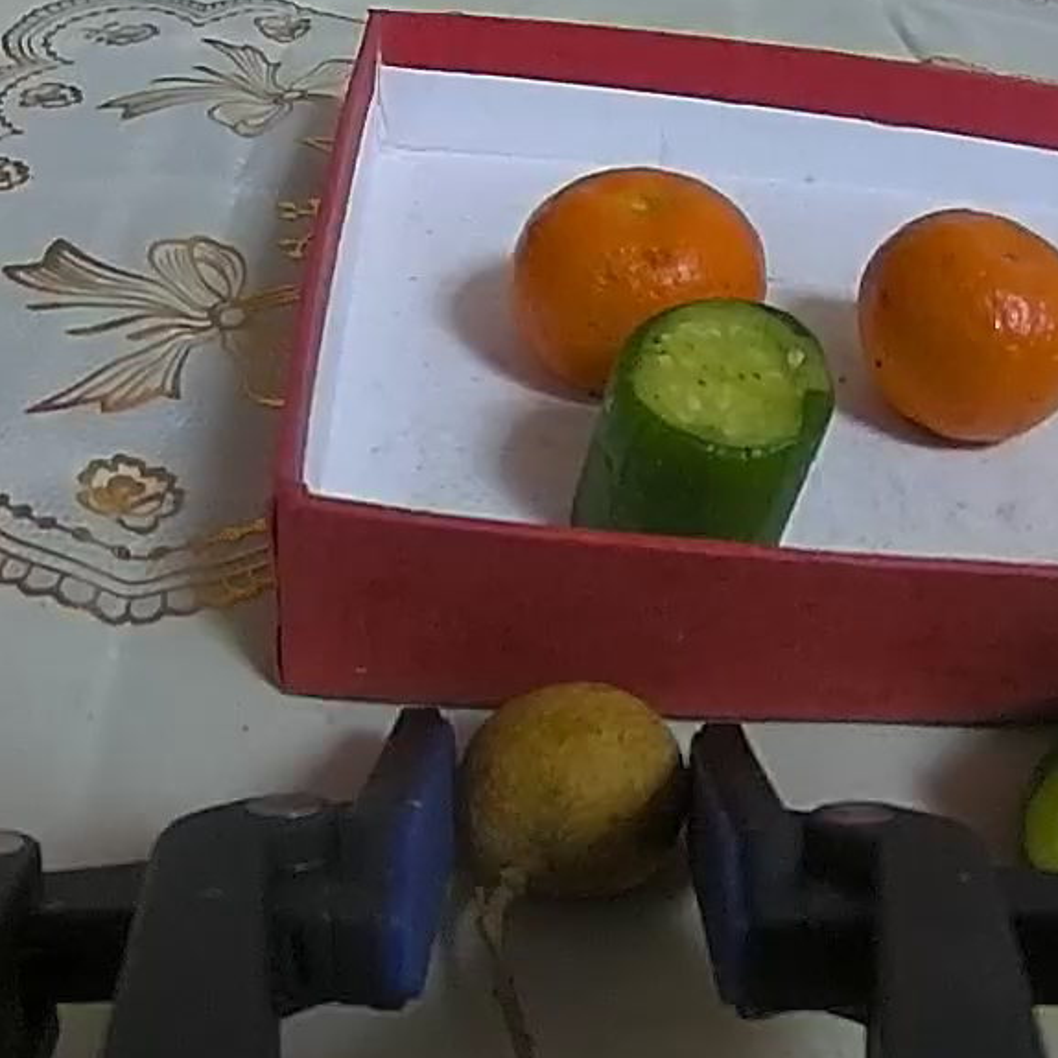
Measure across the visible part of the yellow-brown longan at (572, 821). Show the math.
Actual size ≈ 2.4 cm
Opposite edges: (572, 684), (572, 898)
Size in pixels = 898 - 684 = 214 px
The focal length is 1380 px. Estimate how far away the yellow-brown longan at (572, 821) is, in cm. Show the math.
Distance from the camera = focal length * actual size / size in pixels = 1380 * 2.4 / 214 = 15.5 cm
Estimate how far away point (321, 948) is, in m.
0.100
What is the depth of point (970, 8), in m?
0.518
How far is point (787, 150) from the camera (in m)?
0.337
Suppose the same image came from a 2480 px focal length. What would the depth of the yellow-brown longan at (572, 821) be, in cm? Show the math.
Distance from the camera = focal length * actual size / size in pixels = 2480 * 2.4 / 214 = 27.8 cm
